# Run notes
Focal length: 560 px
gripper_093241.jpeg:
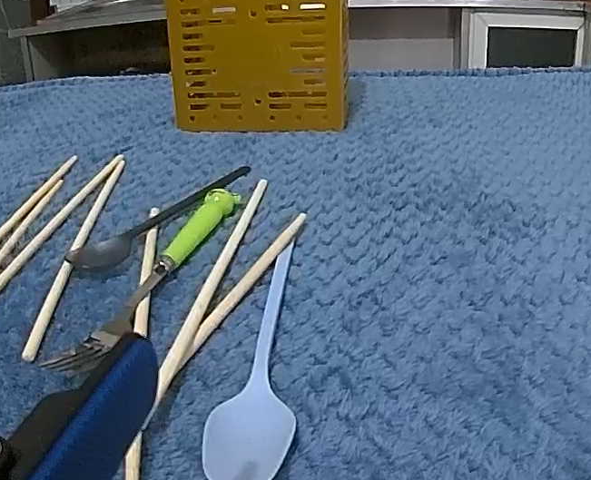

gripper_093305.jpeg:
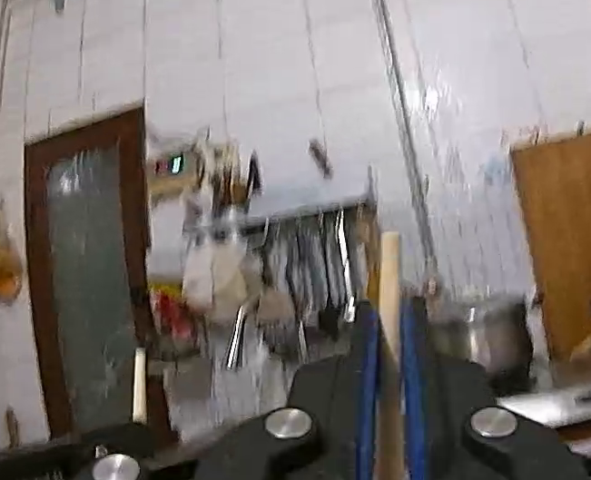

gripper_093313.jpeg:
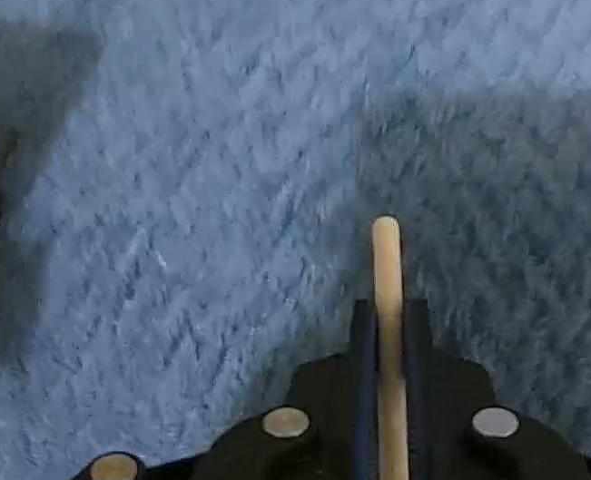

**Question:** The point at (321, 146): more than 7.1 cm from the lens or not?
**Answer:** yes

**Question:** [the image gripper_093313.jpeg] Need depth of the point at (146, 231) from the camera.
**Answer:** about 15.8 cm

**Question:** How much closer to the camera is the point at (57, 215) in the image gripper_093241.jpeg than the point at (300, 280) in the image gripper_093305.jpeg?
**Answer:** 123.2 cm

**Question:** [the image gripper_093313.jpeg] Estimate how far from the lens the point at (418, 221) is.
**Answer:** about 14.0 cm

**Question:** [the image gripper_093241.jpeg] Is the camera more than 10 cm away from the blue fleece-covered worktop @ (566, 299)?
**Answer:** yes

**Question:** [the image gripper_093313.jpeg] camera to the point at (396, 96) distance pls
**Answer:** about 15.3 cm

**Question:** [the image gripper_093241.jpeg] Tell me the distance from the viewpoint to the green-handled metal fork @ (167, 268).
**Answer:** about 29.4 cm

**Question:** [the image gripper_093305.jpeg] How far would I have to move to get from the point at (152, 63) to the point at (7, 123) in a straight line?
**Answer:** about 81.3 cm

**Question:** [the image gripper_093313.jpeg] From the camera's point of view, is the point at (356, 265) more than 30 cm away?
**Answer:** no

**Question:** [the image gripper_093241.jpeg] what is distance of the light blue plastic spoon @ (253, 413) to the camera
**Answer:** about 21.2 cm

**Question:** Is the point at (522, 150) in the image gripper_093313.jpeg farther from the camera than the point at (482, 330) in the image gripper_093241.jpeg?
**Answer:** no

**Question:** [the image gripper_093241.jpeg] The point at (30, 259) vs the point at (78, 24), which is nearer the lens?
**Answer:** the point at (30, 259)

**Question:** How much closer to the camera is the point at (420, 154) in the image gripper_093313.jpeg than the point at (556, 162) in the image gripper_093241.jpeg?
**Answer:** 23.9 cm

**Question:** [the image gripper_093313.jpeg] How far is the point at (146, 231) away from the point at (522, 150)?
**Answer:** about 10.7 cm

